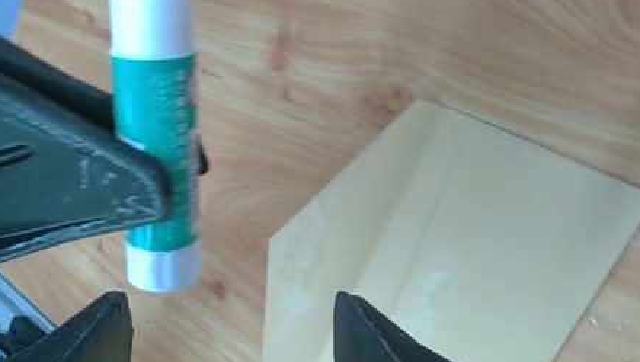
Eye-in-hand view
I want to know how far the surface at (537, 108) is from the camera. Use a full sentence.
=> The camera sees the surface at (537, 108) at a depth of 34.0cm.
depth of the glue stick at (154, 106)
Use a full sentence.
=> The glue stick at (154, 106) sits 13.7cm from the camera.
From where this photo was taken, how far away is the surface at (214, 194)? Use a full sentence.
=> Relative to the camera, the surface at (214, 194) sits at a depth of 44.2cm.
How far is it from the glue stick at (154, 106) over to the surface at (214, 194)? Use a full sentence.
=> Measured point to point, the glue stick at (154, 106) and the surface at (214, 194) are 30.9cm apart.
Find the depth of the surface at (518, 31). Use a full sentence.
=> The camera is separated from the surface at (518, 31) by 34.9cm.
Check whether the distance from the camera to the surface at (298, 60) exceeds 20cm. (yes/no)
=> Yes.
